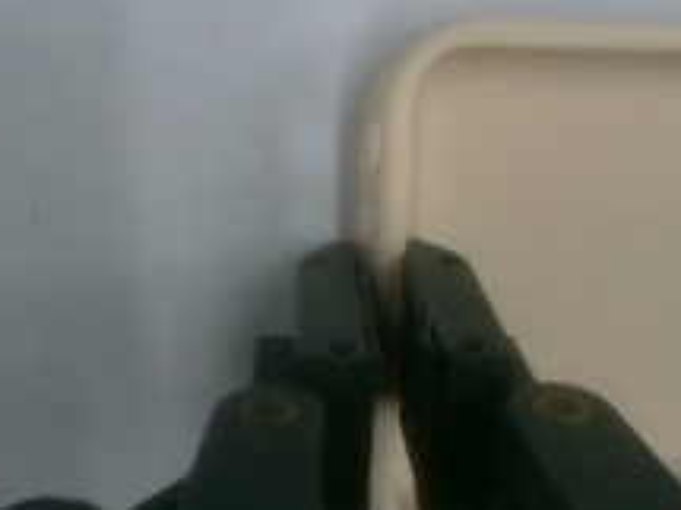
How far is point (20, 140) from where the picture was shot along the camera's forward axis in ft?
0.306

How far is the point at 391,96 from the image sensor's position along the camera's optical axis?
101mm

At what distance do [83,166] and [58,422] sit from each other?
1.53 inches

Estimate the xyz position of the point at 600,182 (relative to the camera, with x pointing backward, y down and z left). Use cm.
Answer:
(-9.8, -1.0, -3.7)

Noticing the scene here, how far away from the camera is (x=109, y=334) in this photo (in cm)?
10.1

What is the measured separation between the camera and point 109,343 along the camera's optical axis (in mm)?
102

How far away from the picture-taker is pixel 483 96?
0.092m

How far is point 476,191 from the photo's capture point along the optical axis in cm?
9.4

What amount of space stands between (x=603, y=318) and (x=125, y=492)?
0.255ft

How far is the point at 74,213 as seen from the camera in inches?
3.81

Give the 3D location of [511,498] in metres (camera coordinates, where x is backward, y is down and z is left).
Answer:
(-0.068, 0.024, -0.017)

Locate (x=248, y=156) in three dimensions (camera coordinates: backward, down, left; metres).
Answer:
(-0.102, -0.015, 0.014)

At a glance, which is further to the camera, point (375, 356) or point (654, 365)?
point (654, 365)

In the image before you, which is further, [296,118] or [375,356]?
[296,118]

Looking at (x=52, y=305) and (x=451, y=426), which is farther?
(x=52, y=305)

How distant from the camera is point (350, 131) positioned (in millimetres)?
105

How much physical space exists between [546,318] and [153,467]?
64 mm

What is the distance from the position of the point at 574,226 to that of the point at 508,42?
0.090 feet

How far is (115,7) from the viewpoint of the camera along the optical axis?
0.093m

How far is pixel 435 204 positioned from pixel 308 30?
0.032 meters
